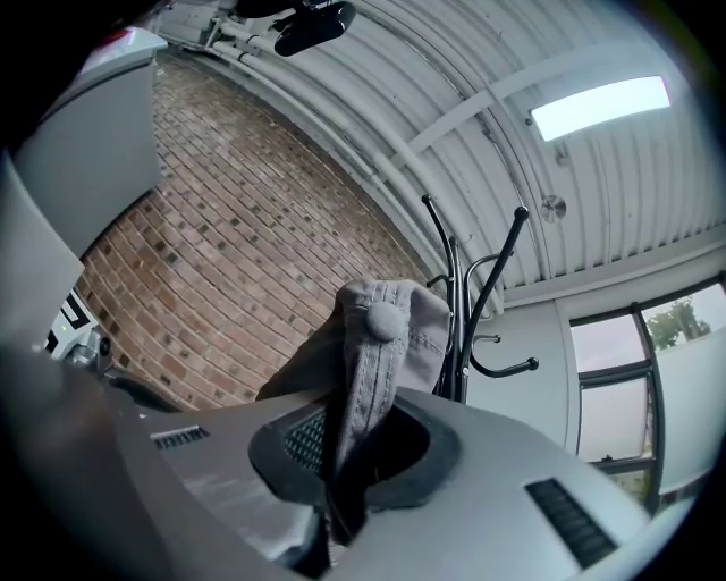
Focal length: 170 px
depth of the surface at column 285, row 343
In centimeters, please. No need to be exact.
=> roughly 67 cm
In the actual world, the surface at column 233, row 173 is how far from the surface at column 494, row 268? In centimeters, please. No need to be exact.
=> roughly 109 cm
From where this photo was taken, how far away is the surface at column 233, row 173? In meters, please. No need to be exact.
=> roughly 0.62 m
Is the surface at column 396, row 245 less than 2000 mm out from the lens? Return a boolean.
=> true
